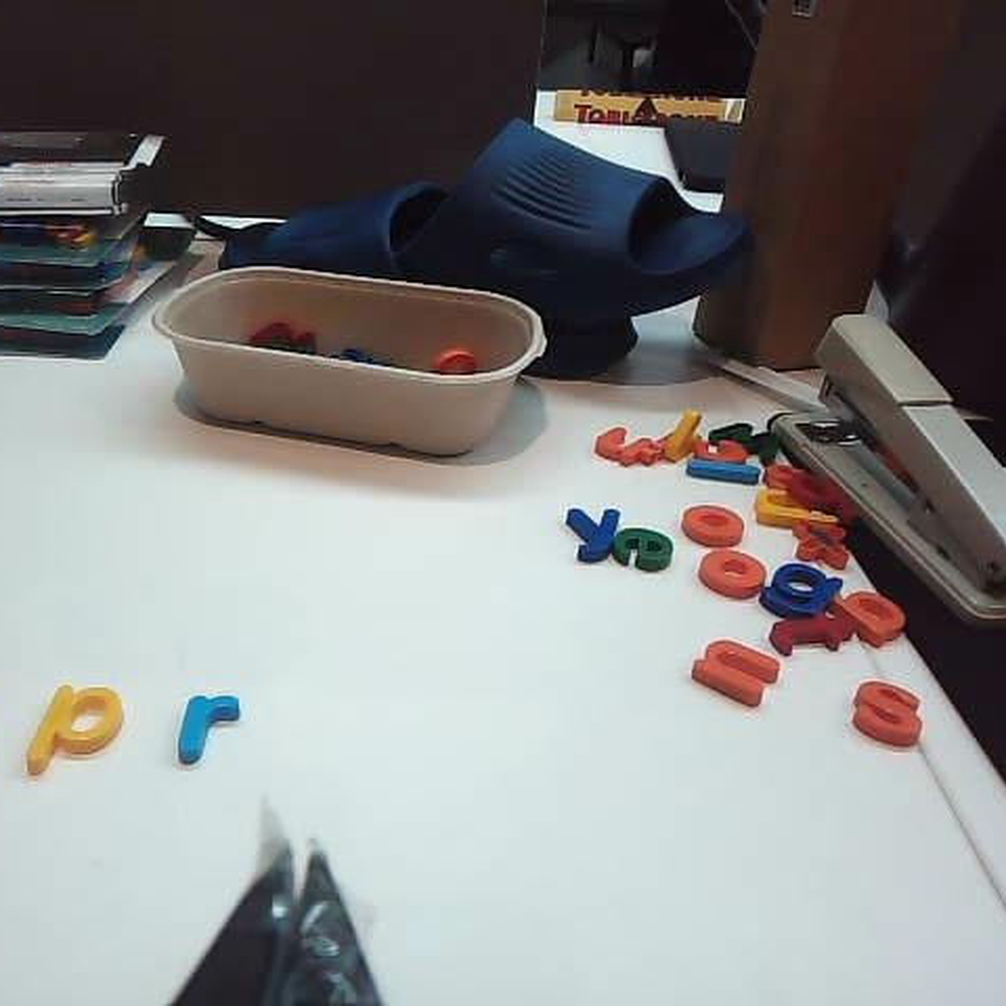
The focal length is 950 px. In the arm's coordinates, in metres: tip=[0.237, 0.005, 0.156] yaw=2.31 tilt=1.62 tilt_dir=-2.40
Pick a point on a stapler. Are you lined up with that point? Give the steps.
Stapler: pixel (925, 483)
Going straight down, the gripper lands: below the picture
Error right in the picture ≈ 0.220 m
Error up in the picture ≈ 0.273 m
Picture right, in the arm's axes = (cos(yaw), sin(yaw)) = (cos(2.31), sin(2.31)) = (-0.674, 0.739)
Picture up, in the arm's axes = (-sin(yaw), cos(yaw)) = (-0.739, -0.674)
Move = error right × picture right + error up × picture up = 0.220 × (-0.674, 0.739) + 0.273 × (-0.739, -0.674) = (-0.350, -0.021) m
New position = tip + move = (0.237, 0.005) + (-0.350, -0.021) = (-0.113, -0.016) m
Distance to move = √((-0.350)² + (-0.021)²) = 0.351 m
Lined up (within 0.02 m)? 0.351 ≥ 0.02, so no
